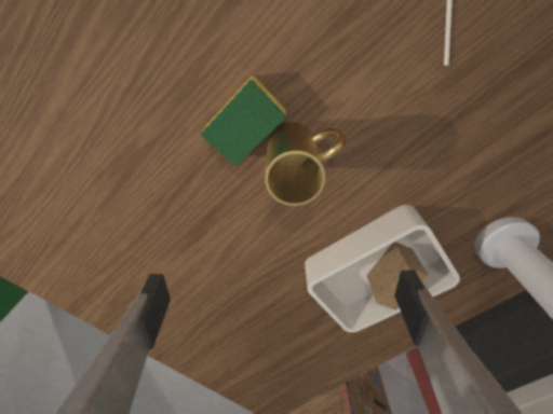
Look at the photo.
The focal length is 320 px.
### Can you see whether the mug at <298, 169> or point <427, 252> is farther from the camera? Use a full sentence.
As for the mug at <298, 169> and point <427, 252>, the farther away is point <427, 252>.

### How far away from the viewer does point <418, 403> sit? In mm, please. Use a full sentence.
Seen from the camera, point <418, 403> lies at a depth of 2230 millimetres.

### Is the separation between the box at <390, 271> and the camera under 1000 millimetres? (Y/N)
Y

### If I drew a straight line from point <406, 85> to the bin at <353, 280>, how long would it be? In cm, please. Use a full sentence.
The straight-line distance between point <406, 85> and the bin at <353, 280> is 33.0 centimetres.

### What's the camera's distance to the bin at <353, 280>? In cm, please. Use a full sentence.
From the viewpoint of this photo, the bin at <353, 280> is 56.6 centimetres away.

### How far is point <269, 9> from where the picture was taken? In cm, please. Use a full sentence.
Point <269, 9> sits 36.4 centimetres from the camera.

